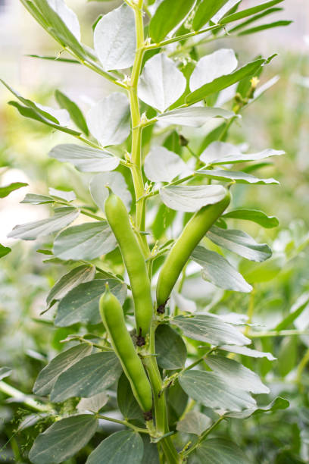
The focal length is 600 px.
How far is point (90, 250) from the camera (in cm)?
46.1
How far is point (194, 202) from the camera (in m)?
0.46
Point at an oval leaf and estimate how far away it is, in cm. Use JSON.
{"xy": [86, 302], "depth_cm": 47.7}
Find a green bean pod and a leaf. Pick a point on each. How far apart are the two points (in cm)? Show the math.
Green bean pod: pixel (132, 263), depth ≈ 46.4 cm
Leaf: pixel (232, 154), depth ≈ 53.7 cm
Gap in the image plane ≈ 12.9 cm
Depth gap = 53.7 - 46.4 = 7.3 cm
Straight-line distance = sqrt(gap in the image plane^2 + depth gap^2) = sqrt(12.9^2 + 7.3^2) = 14.8 cm
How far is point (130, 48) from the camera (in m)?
0.50
